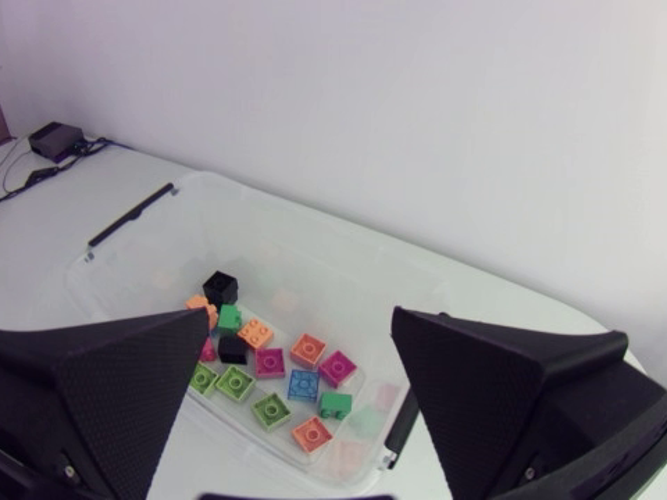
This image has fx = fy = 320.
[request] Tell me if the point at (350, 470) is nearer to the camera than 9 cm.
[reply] Nope
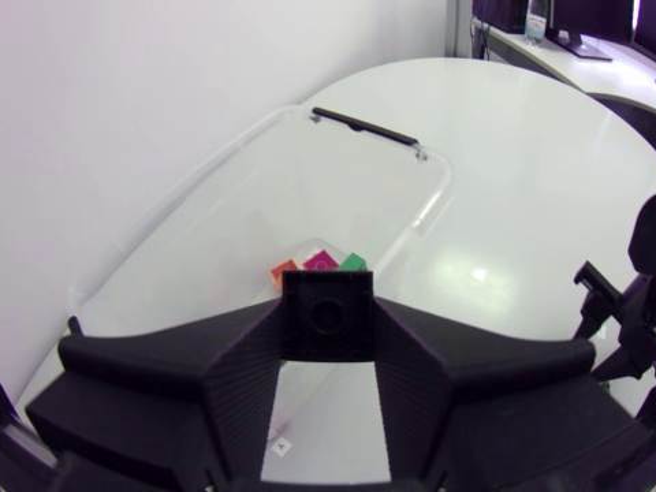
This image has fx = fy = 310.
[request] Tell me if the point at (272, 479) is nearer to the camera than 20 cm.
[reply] Nope
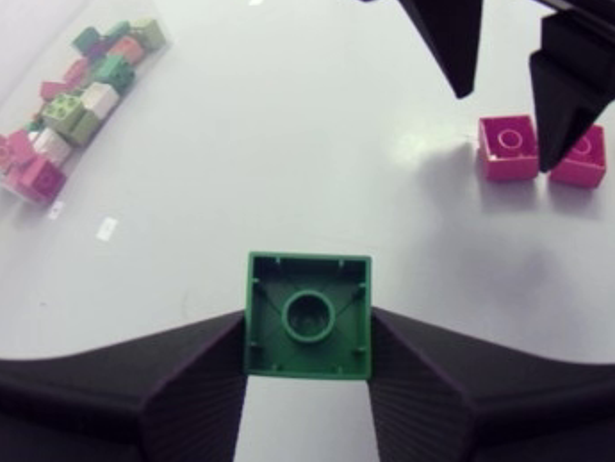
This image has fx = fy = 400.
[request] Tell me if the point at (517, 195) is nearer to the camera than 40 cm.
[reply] Yep
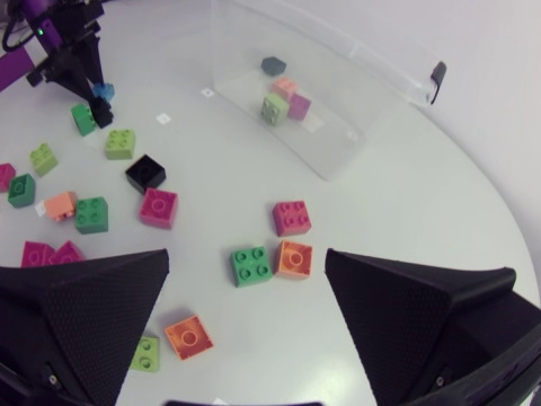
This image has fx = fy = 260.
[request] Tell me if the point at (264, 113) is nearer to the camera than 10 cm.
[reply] Nope
